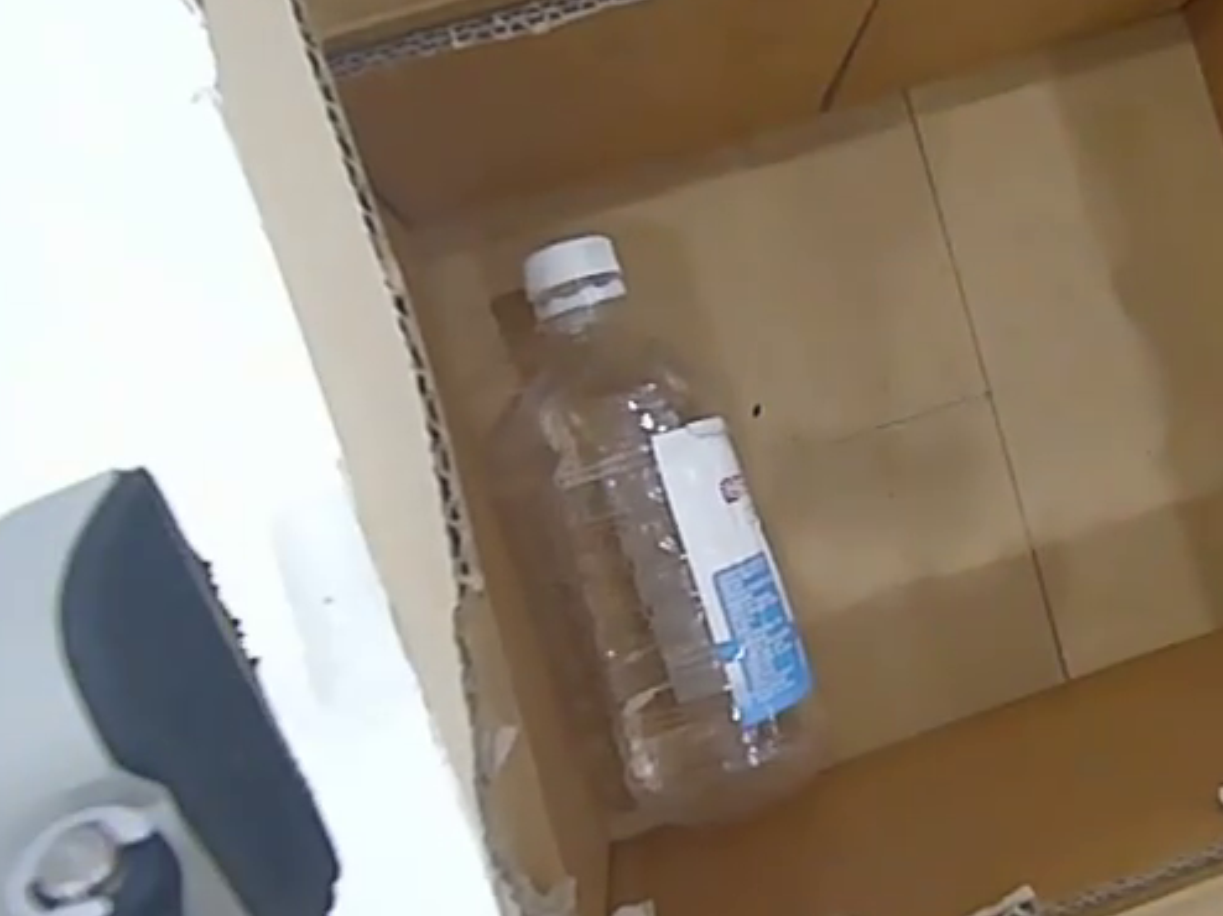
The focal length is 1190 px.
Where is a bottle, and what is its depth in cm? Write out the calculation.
Pixel: (622, 476)
Edges: (540, 251), (740, 812)
Apparent size = sqrt((740 - 540)^2 + (812 - 251)^2) = 596 px
Physical size: about 18.7 cm
Distance = focal length * physical size / apparent size = 1190 * 18.7 / 596 = 37.3 cm
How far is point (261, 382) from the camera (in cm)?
40.1
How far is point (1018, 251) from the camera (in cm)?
42.8
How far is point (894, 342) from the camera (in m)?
0.422
